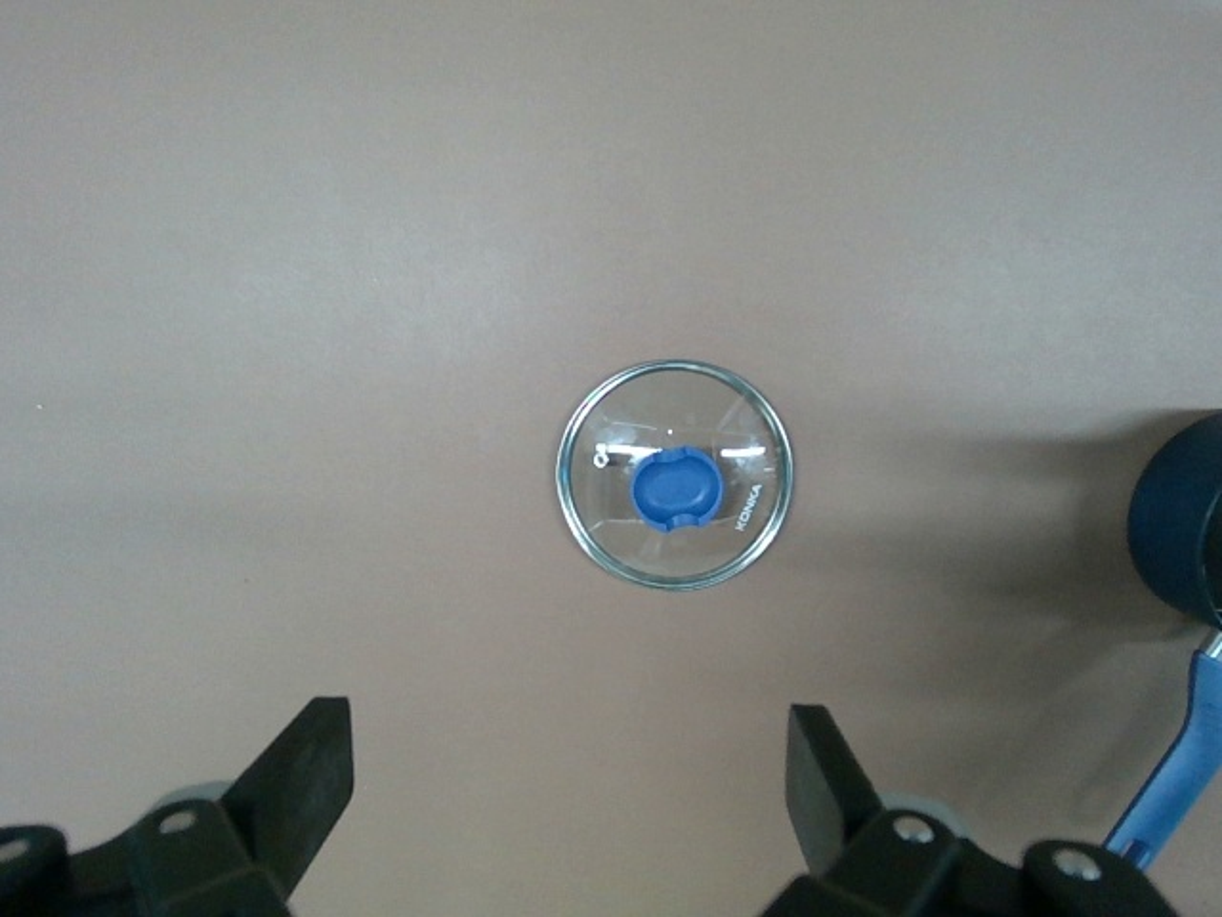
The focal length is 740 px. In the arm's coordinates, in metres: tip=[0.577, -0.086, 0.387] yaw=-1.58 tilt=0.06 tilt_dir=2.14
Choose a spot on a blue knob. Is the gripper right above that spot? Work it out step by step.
Blue knob: at (676, 482)
Spot straight below the gripper: (629, 496)
Gap right in the image ≈ 0.032 m
Gap up in the image ≈ 0.009 m
Image right, in the arm's axes = (cos(yaw), sin(yaw)) = (cos(-1.58), sin(-1.58)) = (-0.009, -1.000)
Image up, in the arm's axes = (-sin(yaw), cos(yaw)) = (1.000, -0.009)
Move = gap right × image right + gap up × image up = 0.032 × (-0.009, -1.000) + 0.009 × (1.000, -0.009) = (0.009, -0.032) m
Goal = tip + move = (0.577, -0.086) + (0.009, -0.032) = (0.586, -0.118) m
Length of the move = √(0.009² + (-0.032)²) = 0.033 m
Lined up (within 0.02 m)? 0.033 ≥ 0.02, so no
